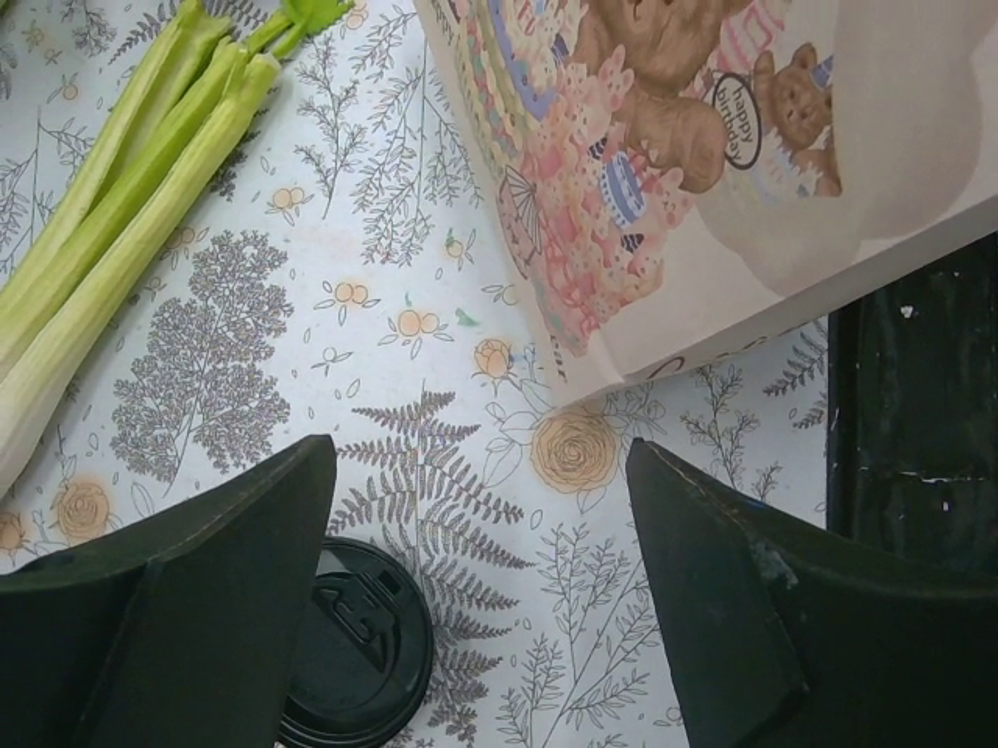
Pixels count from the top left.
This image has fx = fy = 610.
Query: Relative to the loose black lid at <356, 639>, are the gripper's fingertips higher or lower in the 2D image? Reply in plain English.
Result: In the 2D image, the gripper's fingertips appear higher than the loose black lid at <356, 639>.
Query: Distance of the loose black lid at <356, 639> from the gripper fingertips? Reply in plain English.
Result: The Euclidean distance from the gripper fingertips to the loose black lid at <356, 639> is 162 mm.
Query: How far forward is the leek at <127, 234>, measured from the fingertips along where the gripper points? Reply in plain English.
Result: The forward distance from the fingertips along the gripper's axis to the leek at <127, 234> is 154 mm.
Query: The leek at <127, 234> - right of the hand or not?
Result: No.
